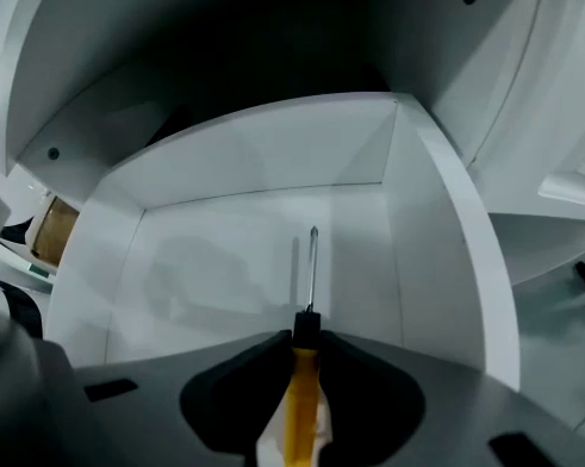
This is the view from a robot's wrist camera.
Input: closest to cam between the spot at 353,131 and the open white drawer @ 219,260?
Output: the spot at 353,131
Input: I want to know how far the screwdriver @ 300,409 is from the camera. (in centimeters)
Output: about 8.9 centimeters
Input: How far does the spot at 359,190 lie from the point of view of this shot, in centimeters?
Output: about 16.0 centimeters
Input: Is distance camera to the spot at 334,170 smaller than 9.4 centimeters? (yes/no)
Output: no
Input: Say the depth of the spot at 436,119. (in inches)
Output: about 3.4 inches
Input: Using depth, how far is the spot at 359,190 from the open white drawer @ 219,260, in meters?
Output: about 0.146 meters
